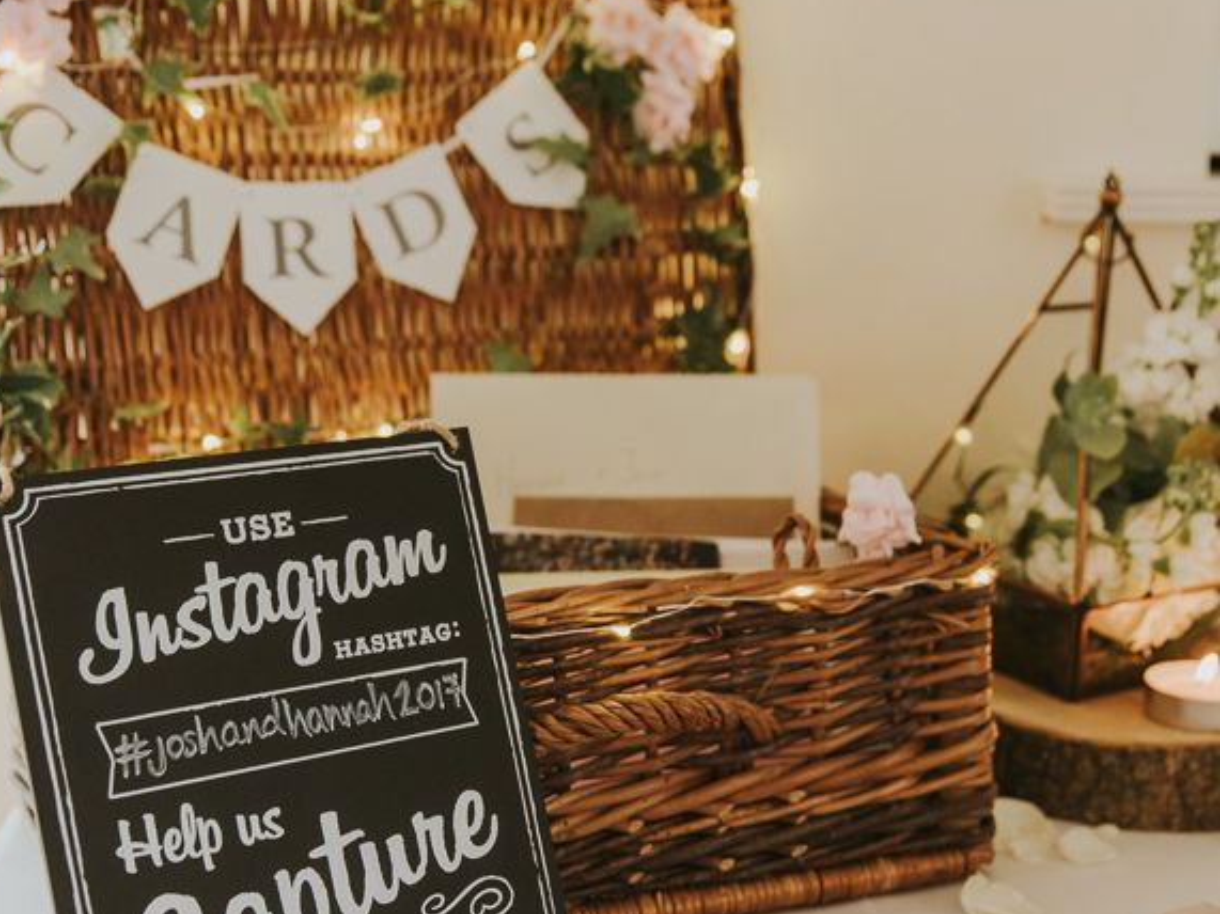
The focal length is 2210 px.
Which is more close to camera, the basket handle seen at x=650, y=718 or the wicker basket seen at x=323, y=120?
The basket handle.
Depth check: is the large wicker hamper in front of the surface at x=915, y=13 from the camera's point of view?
Yes.
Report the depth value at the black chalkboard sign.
0.977 metres.
